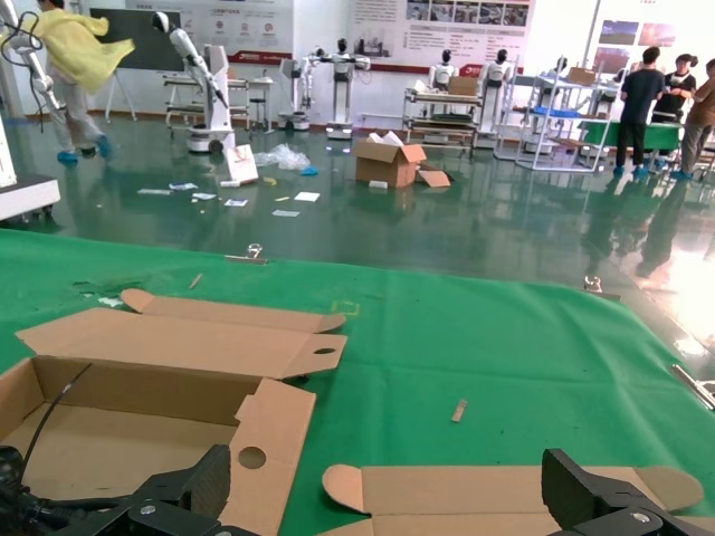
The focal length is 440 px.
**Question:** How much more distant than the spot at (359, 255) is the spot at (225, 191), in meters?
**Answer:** 1.0 meters

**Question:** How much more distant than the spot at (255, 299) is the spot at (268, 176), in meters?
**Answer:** 3.5 meters

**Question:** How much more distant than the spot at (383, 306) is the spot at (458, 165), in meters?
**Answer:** 4.3 meters

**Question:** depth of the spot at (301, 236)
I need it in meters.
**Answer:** 3.0 meters

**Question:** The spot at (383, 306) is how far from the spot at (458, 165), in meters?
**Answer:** 4.6 meters

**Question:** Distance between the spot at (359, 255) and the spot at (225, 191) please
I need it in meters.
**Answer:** 1.6 meters

